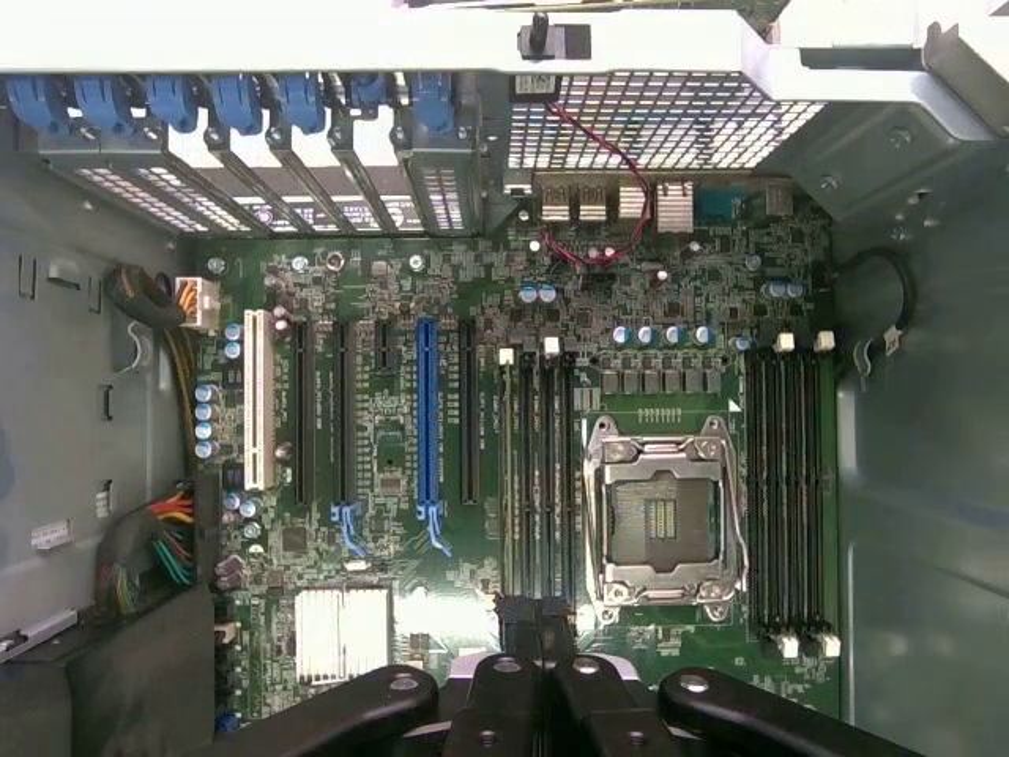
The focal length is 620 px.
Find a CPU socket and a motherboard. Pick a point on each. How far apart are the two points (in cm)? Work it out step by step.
CPU socket: pixel (664, 511), depth ≈ 31.2 cm
Motherboard: pixel (453, 426), depth ≈ 31.3 cm
Difference in the image plane ≈ 11.5 cm
Depth difference = 31.3 − 31.2 = 0.1 cm
Distance = √(difference in the image plane² + depth difference²) = √(11.5² + 0.1²) = 11.5 cm
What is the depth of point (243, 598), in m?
0.309
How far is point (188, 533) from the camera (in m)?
0.287
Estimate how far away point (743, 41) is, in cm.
16.7
